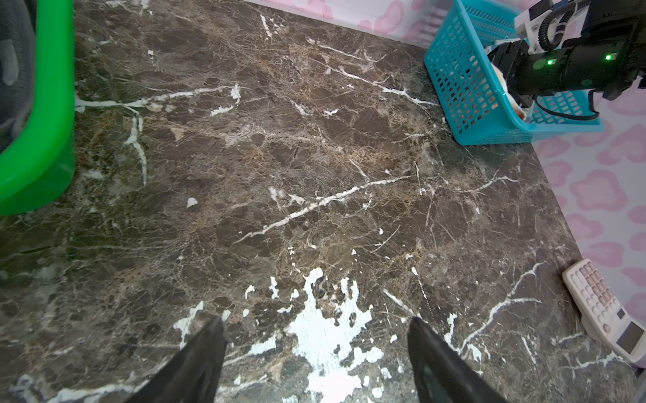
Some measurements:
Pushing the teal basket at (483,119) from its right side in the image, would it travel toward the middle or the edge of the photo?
the middle

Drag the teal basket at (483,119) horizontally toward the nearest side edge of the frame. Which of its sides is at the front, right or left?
right

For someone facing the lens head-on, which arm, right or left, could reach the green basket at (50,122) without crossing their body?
right

